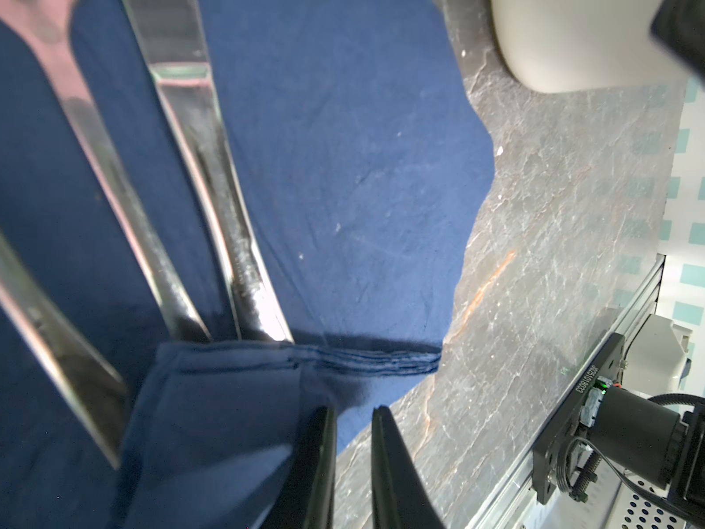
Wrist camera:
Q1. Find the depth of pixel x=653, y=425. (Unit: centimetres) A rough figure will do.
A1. 26 cm

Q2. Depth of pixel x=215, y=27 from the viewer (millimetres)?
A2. 62 mm

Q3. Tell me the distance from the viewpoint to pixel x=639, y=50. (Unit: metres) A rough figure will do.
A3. 0.09 m

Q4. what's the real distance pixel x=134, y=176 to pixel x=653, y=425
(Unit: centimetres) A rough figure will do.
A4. 39 cm

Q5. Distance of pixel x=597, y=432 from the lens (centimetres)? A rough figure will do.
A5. 28 cm

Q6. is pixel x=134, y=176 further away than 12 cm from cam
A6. nope

